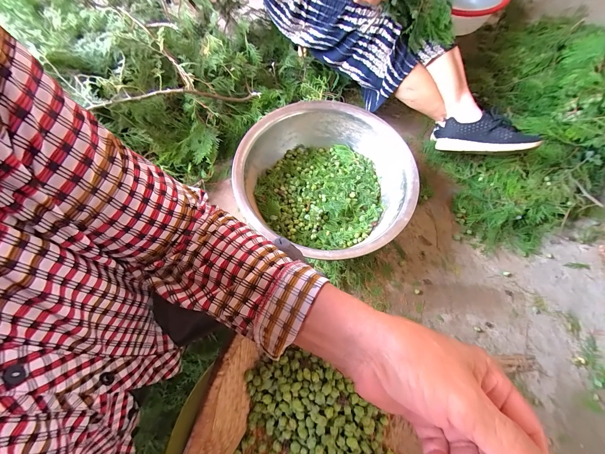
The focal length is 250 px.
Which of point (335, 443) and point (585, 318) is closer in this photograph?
point (335, 443)

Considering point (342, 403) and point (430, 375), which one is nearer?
point (430, 375)

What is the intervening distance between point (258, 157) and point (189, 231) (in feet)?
1.670

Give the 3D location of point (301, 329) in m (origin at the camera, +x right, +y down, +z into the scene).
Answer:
(-0.001, 0.078, 0.192)

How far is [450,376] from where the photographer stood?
137mm

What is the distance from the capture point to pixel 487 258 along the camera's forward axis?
0.708m

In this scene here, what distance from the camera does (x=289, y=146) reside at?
0.784 metres

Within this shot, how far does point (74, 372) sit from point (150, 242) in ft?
0.389

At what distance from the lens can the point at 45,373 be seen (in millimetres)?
183

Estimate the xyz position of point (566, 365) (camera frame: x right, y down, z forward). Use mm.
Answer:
(624, 327, 602)

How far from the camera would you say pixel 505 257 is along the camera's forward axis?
27.89 inches

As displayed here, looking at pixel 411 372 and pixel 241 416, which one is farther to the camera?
pixel 241 416

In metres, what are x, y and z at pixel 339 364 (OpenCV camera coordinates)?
(0.025, 0.095, 0.176)

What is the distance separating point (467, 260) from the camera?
709 millimetres

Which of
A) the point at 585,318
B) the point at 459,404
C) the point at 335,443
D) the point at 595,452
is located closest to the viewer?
the point at 459,404

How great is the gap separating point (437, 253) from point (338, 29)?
663 millimetres

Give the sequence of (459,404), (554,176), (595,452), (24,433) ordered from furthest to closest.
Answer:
(554,176) → (595,452) → (24,433) → (459,404)

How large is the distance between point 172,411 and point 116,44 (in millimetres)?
824

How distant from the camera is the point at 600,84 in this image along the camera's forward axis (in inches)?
25.67

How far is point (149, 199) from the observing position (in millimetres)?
212

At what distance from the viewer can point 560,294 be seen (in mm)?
667

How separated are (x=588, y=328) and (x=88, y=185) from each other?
1.010m

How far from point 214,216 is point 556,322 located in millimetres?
858
